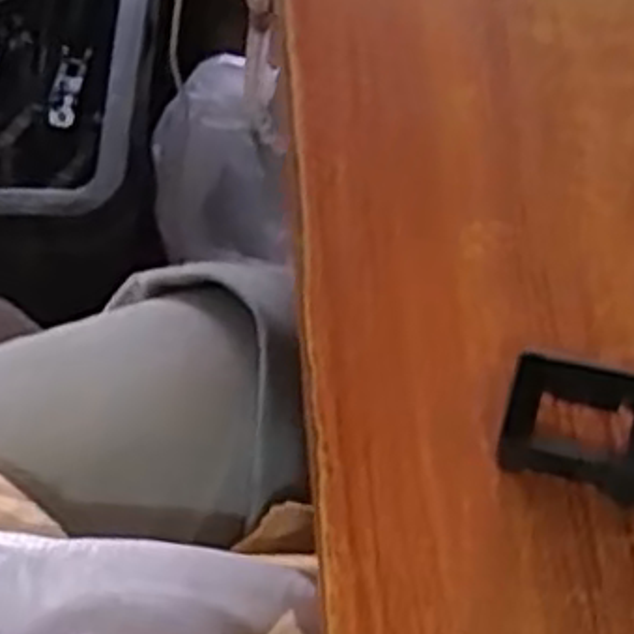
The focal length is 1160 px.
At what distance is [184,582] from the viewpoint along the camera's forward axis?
0.34 metres

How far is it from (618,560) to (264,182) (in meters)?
0.61

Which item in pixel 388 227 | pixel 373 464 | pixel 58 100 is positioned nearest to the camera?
pixel 373 464

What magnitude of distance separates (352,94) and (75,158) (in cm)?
45.5

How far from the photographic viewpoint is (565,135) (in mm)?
284

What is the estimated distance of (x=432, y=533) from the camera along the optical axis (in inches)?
9.40

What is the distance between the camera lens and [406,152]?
28.3cm

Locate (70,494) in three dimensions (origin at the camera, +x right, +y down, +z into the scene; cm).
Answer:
(-8.1, 5.9, 37.9)

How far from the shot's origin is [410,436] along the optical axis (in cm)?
24.8

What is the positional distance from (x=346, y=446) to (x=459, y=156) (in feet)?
0.26

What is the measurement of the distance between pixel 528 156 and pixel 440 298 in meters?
0.04

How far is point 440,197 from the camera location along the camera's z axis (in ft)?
0.91

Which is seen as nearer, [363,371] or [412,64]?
[363,371]

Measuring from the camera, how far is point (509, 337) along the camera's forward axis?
0.842ft

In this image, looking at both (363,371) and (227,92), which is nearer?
(363,371)

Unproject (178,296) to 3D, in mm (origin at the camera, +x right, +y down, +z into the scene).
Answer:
(-51, -7, 429)

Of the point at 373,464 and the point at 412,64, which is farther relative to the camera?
the point at 412,64

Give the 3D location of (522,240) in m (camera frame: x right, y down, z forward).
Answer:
(0.048, -0.018, 0.270)

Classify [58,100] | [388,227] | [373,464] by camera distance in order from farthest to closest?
[58,100] → [388,227] → [373,464]

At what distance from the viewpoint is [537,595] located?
0.23 m

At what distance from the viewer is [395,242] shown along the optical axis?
0.27m

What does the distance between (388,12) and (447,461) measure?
125 mm

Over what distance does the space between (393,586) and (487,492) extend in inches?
1.10
